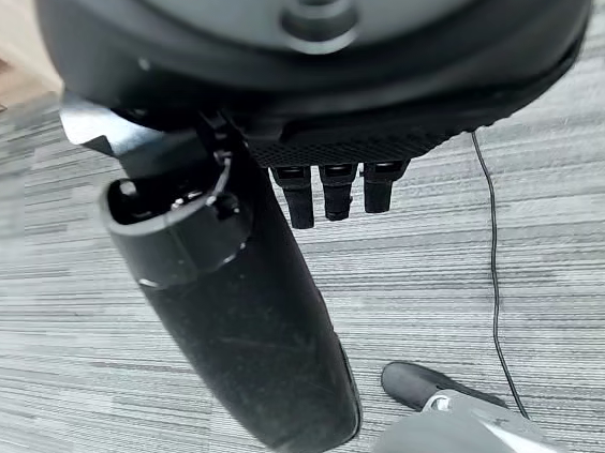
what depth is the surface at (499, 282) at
The surface at (499, 282) sits about 55.7 cm away.
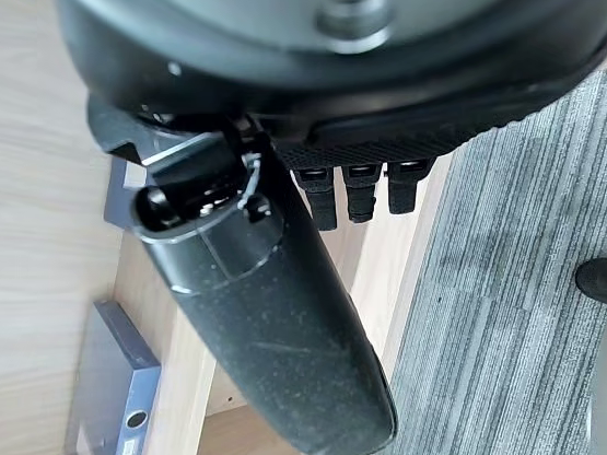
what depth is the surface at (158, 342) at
The surface at (158, 342) sits about 45.7 cm away.
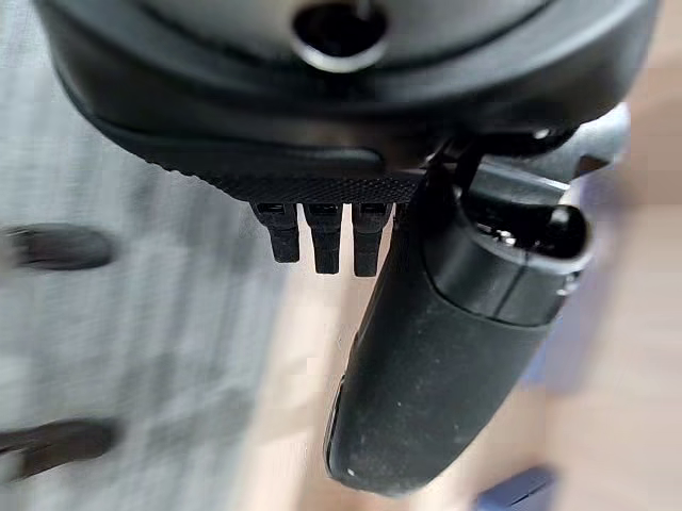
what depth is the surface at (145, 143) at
The surface at (145, 143) sits about 6.0 cm away.
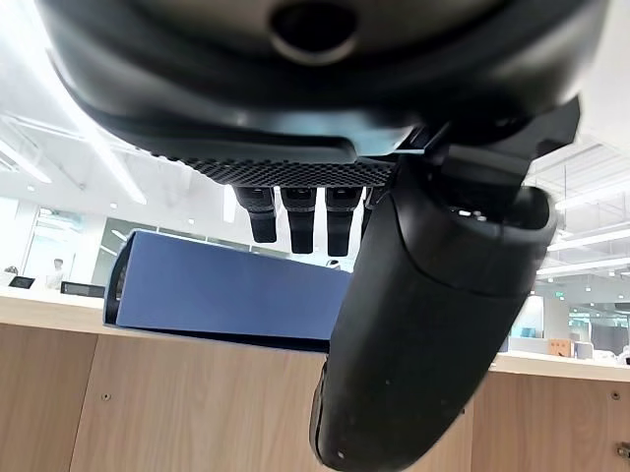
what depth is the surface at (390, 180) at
The surface at (390, 180) sits about 6.9 cm away.
